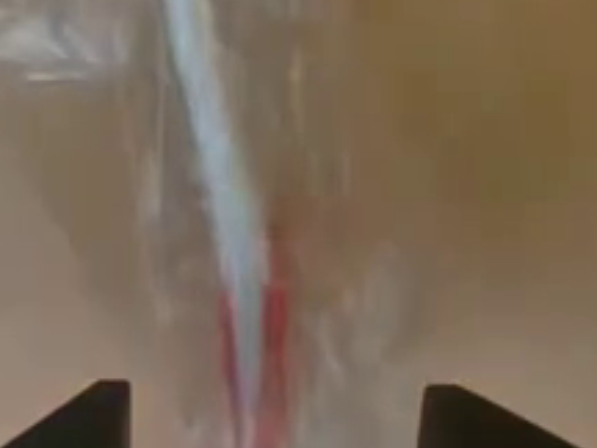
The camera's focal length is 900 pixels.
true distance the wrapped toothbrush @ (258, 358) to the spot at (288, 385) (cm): 0.6
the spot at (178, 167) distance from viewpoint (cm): 11.5
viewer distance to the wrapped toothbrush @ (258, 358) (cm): 12.3
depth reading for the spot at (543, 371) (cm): 12.4
